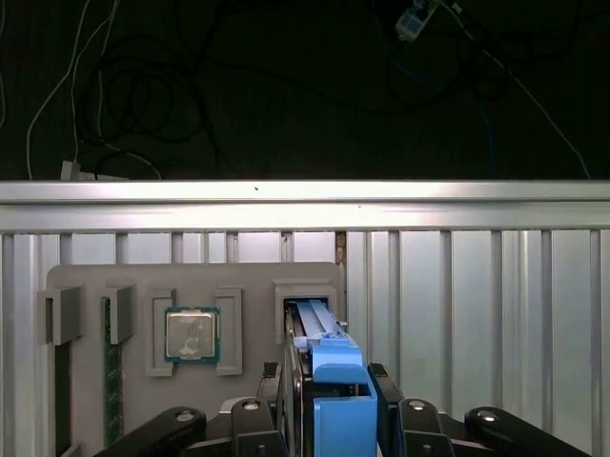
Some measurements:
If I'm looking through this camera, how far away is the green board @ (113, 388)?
roughly 24.8 cm

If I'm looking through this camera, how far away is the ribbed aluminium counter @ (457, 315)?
roughly 28.4 cm

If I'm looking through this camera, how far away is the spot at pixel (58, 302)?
roughly 23.8 cm

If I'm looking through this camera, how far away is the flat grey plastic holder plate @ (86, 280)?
roughly 26.1 cm

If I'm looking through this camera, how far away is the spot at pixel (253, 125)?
roughly 110.1 cm

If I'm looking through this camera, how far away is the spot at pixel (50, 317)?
roughly 24.2 cm

